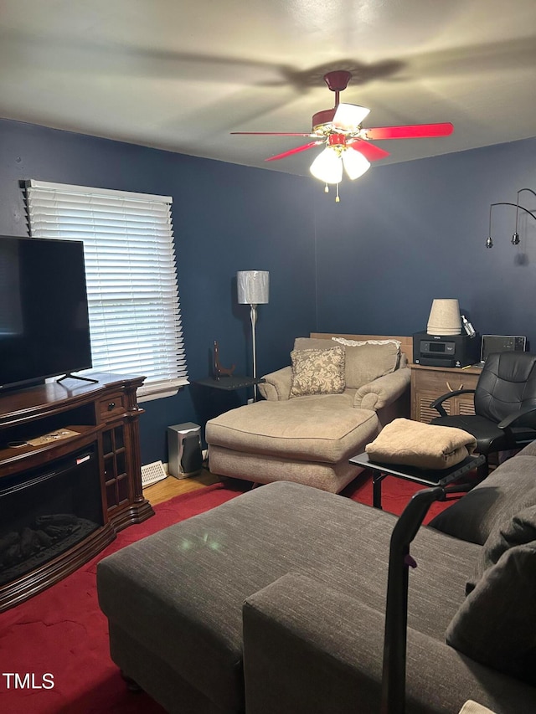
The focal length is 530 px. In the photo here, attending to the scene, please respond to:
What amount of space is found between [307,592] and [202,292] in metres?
3.22

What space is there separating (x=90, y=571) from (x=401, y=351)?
3055mm

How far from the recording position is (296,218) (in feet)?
16.6

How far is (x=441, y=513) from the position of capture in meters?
2.07

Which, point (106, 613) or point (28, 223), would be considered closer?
point (106, 613)

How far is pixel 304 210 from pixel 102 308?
2384 mm

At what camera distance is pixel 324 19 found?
1.93 meters

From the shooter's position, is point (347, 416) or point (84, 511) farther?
point (347, 416)

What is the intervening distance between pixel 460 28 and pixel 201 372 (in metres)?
2.98

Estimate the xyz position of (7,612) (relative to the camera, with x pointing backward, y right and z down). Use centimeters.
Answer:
(-237, -116, 114)

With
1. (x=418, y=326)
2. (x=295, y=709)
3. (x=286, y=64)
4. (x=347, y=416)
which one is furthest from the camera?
(x=418, y=326)

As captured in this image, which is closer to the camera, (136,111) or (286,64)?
(286,64)

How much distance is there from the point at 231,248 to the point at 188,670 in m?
3.46

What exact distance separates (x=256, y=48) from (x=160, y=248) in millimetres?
1935

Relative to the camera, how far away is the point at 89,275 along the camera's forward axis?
11.5 ft

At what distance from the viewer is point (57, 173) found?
327 cm

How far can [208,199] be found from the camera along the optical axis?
4.24m

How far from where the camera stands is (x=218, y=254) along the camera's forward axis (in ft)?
14.3

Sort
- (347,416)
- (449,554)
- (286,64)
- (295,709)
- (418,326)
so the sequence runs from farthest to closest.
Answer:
(418,326), (347,416), (286,64), (449,554), (295,709)

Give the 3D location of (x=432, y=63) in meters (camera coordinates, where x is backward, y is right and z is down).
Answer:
(-2.37, 0.73, -1.31)

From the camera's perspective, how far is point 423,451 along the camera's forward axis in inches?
74.6

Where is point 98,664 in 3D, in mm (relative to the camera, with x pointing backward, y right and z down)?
(-2035, -650, 1179)

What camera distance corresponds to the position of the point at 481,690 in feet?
3.33
